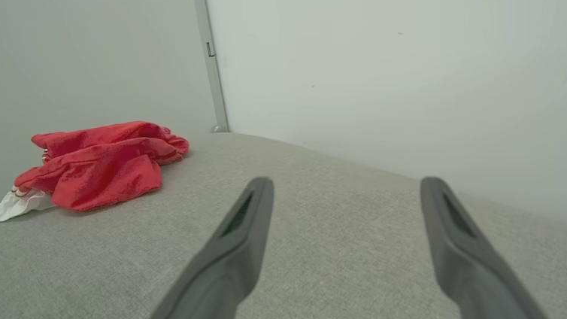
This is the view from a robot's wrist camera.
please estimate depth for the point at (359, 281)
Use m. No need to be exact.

Estimated at 0.28m.

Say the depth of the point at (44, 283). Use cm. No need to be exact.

Looks like 34cm.

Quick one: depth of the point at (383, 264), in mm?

About 298mm.

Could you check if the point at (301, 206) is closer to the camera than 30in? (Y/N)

Y

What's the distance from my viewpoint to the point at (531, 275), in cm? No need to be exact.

It's about 27cm away.

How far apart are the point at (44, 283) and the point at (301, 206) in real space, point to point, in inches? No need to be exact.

About 9in, straight-line.

